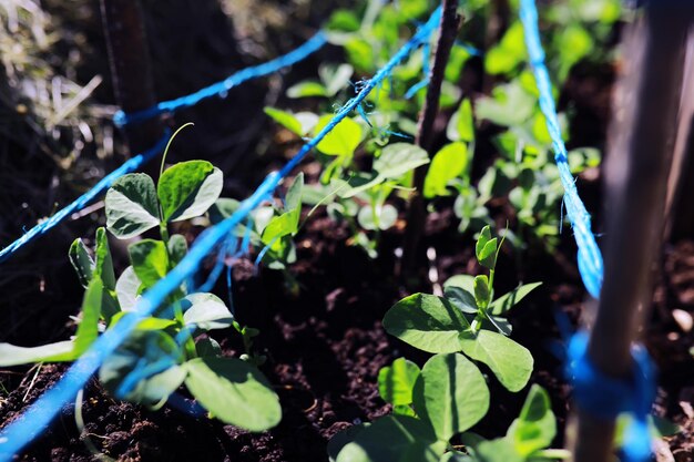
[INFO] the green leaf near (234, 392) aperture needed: 2.3 centimetres
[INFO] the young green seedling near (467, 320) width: 5.7 centimetres
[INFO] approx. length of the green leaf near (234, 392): 4.1 centimetres
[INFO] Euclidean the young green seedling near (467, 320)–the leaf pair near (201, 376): 12.0 centimetres
